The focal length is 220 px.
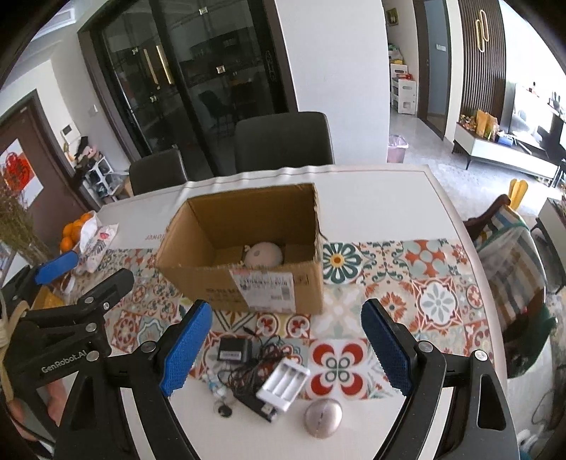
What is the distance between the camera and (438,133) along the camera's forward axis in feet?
6.975

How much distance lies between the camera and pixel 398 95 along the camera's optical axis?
244.9 centimetres

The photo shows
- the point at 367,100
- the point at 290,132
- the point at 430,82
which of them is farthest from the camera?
the point at 430,82

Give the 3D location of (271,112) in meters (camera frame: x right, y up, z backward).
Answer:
(-0.106, 0.919, -1.326)

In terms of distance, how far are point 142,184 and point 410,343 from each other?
105.2cm

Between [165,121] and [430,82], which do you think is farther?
[430,82]

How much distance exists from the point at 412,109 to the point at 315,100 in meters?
2.627

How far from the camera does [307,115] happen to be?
67.8cm

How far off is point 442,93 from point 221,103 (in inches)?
122.51

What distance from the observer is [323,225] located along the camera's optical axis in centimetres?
46.5

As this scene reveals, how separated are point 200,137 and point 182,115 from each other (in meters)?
0.254

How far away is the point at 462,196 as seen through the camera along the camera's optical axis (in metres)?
1.394

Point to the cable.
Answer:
[248,375]

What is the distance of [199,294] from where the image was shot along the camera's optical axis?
322 millimetres

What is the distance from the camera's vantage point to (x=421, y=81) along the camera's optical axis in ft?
6.815

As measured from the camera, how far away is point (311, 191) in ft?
1.060

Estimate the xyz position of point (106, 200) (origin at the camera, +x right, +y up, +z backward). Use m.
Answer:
(-1.827, 0.438, -1.628)

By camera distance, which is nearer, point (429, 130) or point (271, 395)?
point (271, 395)
